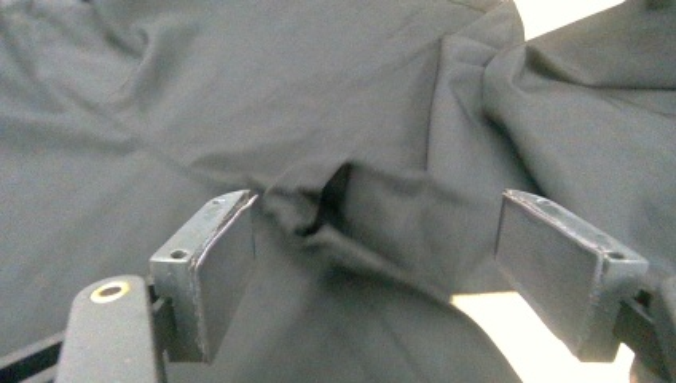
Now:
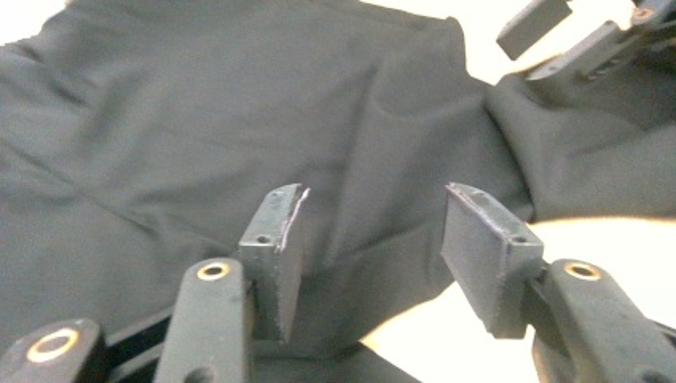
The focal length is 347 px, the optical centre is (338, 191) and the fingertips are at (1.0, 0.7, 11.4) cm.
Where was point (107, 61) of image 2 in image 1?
[160, 11]
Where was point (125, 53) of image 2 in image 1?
[178, 4]
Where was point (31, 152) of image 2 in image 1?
[85, 97]
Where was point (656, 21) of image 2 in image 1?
out of view
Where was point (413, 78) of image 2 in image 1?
[476, 61]
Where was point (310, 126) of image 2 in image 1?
[369, 98]
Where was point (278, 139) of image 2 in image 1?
[337, 108]
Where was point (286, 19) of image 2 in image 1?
out of view
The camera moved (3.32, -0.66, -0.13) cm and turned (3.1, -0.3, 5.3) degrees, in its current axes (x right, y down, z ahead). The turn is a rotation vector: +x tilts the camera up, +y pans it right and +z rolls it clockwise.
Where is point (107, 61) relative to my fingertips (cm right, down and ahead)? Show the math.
Match in image 1: (160, 11)
Lens distortion: small
Without the rotation = (160, 11) rotated by (-3.1, 0.3, -5.3) degrees = (152, 51)
Parallax in x = 152 - 107 = 45 px
Pixels from centre = 152 - 338 = -186 px
Depth = (focal length · move right - pixels from centre · move ahead) / parallax = (347 · 3.32 - (-186) · (-0.13)) / 45 = (1152.04 - 24.18) / 45 = 1127.86 / 45 = 25.1 cm
Right of the camera ≈ -16.9 cm
Down from the camera ≈ -9.5 cm
Offset = (right, down, depth) - fingertips = (-16.9, -9.5, 25.1) - (1.0, 0.7, 11.4) = (-17.9, -10.2, 13.7) cm
Would closing now pinch that exact spot? no
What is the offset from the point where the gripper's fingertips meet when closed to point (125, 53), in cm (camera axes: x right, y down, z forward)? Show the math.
Match in image 1: (178, 4)
Lens distortion: small
Without the rotation = (178, 4) rotated by (-3.1, 0.3, -5.3) degrees = (169, 43)
Parallax in x = 169 - 125 = 44 px
Pixels from centre = 169 - 338 = -169 px
Depth = (focal length · move right - pixels from centre · move ahead) / parallax = (347 · 3.32 - (-169) · (-0.13)) / 44 = (1152.04 - 21.97) / 44 = 1130.07 / 44 = 25.7 cm
Right of the camera ≈ -16.0 cm
Down from the camera ≈ -10.4 cm
Offset = (right, down, depth) - fingertips = (-16.0, -10.4, 25.7) - (1.0, 0.7, 11.4) = (-17.0, -11.1, 14.3) cm
Would closing now pinch that exact spot? no
